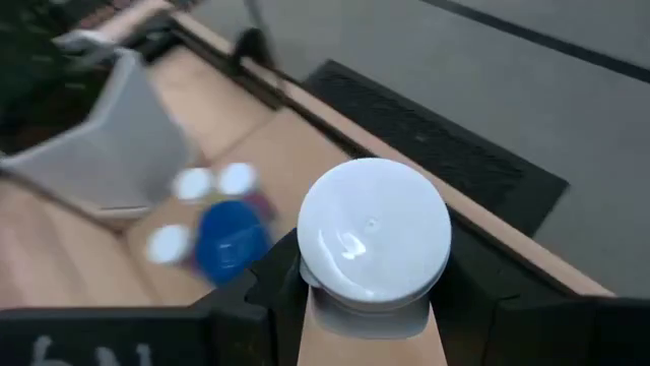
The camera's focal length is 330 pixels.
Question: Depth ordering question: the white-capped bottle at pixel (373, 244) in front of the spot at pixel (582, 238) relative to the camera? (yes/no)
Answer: Yes.

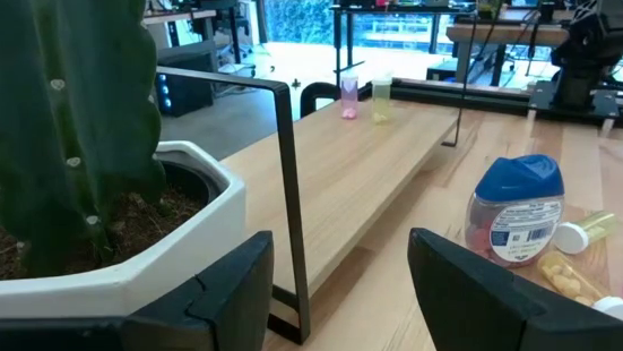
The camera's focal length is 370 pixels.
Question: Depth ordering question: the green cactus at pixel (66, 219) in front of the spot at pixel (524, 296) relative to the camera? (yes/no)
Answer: No.

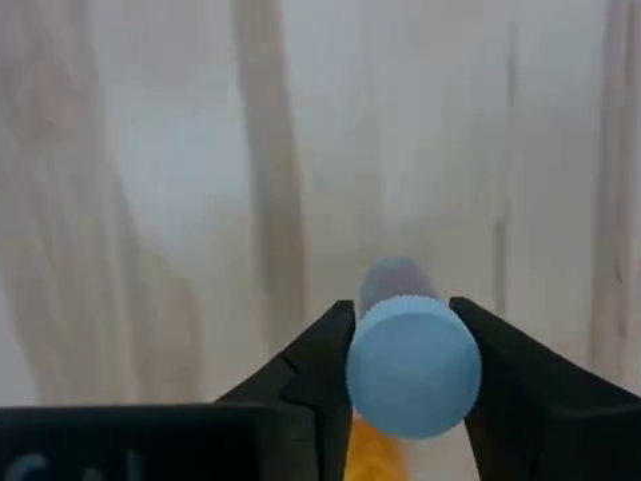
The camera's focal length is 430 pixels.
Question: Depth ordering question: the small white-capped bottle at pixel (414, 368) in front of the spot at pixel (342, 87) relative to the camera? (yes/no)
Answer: Yes.

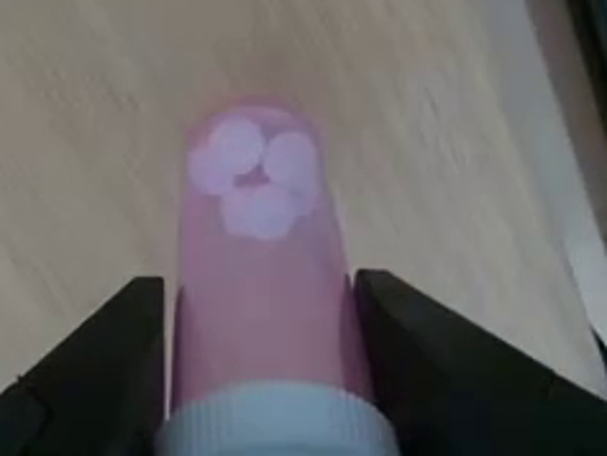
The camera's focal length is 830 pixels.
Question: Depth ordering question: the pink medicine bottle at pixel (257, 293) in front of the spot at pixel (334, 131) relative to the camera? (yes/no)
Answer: Yes.

